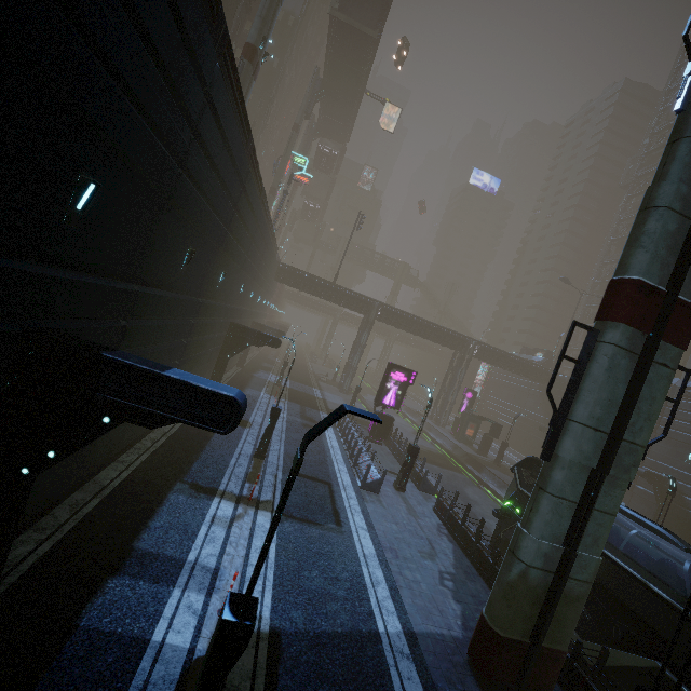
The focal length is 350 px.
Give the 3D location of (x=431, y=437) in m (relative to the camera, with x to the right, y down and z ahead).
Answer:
(9.70, 10.44, 39.06)

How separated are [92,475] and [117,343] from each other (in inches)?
184

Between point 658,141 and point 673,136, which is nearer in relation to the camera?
point 673,136

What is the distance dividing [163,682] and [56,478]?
5.47 m

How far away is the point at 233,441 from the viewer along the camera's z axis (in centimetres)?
1673

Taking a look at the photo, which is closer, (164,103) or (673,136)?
(164,103)

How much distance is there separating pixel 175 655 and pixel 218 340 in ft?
55.5

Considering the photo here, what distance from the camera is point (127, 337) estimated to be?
9117mm

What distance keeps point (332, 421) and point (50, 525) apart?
8.27 m

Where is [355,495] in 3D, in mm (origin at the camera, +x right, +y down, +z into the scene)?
(469, 6830, 15781)

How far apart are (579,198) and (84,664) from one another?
323 ft

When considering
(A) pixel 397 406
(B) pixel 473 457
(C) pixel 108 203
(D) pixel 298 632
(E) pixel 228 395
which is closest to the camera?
(E) pixel 228 395

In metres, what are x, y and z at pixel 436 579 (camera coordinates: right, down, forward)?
(3.08, 7.89, 11.66)

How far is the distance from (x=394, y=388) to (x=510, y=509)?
483 inches

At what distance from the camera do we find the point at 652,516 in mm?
29953

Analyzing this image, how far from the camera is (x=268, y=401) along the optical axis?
26.5m

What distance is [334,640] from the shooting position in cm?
788

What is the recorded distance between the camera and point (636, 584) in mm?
9414

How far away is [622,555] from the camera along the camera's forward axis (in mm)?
10016

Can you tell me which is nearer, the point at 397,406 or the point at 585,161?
the point at 397,406

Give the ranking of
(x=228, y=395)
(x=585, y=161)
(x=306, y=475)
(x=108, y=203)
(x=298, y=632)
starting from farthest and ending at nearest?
(x=585, y=161) > (x=306, y=475) > (x=298, y=632) > (x=108, y=203) > (x=228, y=395)

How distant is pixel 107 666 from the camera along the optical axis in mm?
5793

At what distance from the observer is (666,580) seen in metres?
10.3
